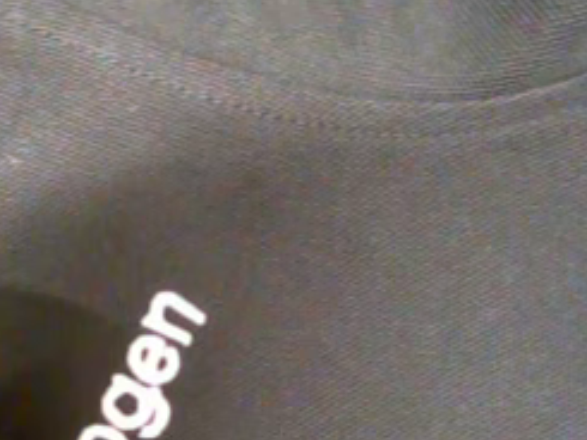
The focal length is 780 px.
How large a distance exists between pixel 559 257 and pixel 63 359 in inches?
3.53

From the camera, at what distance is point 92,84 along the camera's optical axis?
0.14 metres

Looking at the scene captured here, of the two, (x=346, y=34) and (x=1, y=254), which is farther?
(x=346, y=34)

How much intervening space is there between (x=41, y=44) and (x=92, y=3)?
0.01 m

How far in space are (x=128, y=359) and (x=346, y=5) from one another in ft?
0.24

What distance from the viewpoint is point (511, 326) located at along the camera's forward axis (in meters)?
0.14

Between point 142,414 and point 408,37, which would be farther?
point 408,37

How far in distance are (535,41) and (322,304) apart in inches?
2.45

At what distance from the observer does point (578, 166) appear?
15.0 centimetres

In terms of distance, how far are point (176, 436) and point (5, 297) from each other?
37mm

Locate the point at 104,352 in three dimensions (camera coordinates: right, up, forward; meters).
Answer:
(-0.032, -0.022, 0.128)

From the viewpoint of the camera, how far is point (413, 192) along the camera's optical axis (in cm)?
14.4

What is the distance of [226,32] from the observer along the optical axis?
0.14 metres

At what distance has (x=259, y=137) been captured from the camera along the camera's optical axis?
0.462 feet

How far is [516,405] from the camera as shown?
0.465 feet

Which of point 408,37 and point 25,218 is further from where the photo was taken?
point 408,37

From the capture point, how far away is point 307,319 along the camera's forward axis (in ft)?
0.45

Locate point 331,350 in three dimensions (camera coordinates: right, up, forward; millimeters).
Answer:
(6, -23, 137)

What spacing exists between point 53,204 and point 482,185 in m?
0.08

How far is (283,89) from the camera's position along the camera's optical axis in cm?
14.3

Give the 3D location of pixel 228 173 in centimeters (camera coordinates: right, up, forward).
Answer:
(-1.2, 0.8, 13.9)
